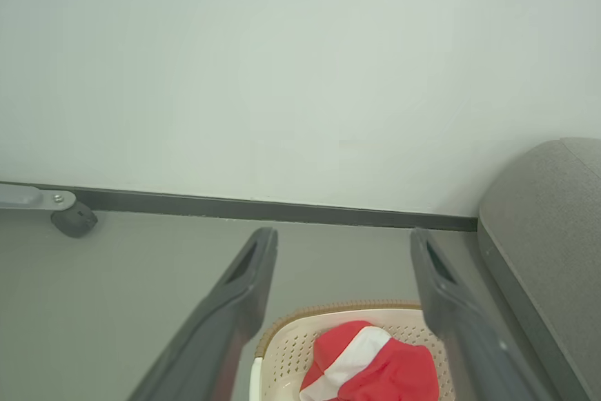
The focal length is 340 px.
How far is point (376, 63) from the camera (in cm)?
51.4
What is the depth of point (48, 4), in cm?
38.9
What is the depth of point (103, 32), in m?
0.423
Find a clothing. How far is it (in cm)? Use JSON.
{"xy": [370, 385], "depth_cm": 41.7}
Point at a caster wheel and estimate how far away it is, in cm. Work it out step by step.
Location: (73, 219)
Endpoints: (60, 230), (88, 207)
Size in pixels = sqrt((88 - 60)**2 + (230 - 207)**2) = 36 px
True size ~ 6.1 cm
Depth = focal length * true size / size in pixels = 340 * 6.1 / 36 = 57.6 cm
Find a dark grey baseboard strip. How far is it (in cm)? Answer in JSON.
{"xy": [101, 199], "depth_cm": 59.7}
